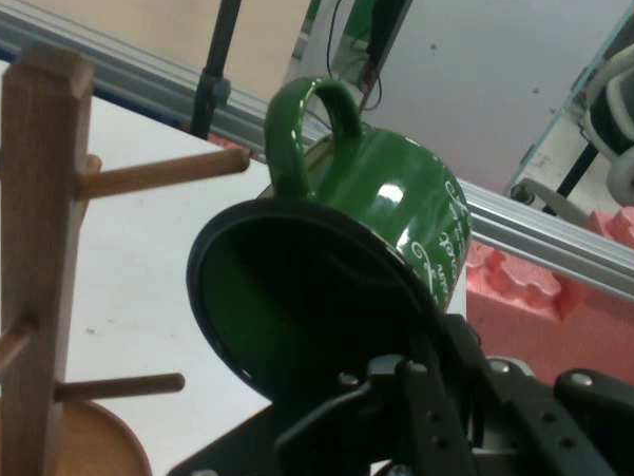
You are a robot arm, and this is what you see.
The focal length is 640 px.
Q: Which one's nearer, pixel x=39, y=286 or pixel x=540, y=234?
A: pixel x=39, y=286
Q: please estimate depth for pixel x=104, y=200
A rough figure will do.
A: 62 centimetres
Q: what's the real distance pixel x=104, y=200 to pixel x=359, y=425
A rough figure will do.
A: 53 centimetres
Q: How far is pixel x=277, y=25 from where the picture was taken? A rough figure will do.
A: 95 centimetres
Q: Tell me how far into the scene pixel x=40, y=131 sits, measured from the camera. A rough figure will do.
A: 19 centimetres
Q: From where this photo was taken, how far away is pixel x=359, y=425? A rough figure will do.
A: 14 centimetres
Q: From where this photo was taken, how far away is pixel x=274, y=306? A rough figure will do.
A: 22 centimetres
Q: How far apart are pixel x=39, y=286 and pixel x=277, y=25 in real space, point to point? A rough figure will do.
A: 79 centimetres
